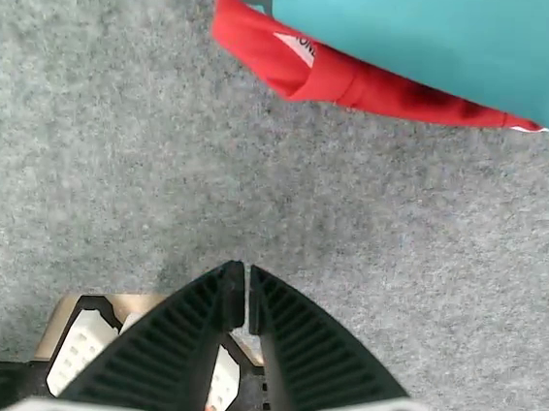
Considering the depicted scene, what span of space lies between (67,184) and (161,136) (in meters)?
0.055

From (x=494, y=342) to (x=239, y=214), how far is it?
0.160 m

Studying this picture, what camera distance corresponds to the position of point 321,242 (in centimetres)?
22.5

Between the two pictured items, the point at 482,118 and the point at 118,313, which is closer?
the point at 482,118

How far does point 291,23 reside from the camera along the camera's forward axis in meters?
0.133

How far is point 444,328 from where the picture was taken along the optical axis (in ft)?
0.811

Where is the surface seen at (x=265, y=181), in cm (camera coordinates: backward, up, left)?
(-21.1, 1.1, 0.4)

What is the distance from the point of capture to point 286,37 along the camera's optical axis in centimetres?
15.0

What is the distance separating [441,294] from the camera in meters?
0.237

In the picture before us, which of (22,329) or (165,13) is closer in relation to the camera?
(165,13)

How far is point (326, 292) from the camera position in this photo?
239 millimetres

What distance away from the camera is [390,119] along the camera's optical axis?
0.197 metres

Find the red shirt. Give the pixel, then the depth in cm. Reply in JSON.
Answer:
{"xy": [344, 73], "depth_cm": 14.2}

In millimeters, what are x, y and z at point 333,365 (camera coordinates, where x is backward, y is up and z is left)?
(-92, -33, -12)

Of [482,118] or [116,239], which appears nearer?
[482,118]

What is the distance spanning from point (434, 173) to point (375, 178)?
0.027m

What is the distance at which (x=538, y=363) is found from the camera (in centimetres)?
25.5

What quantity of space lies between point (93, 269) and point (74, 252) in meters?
0.014
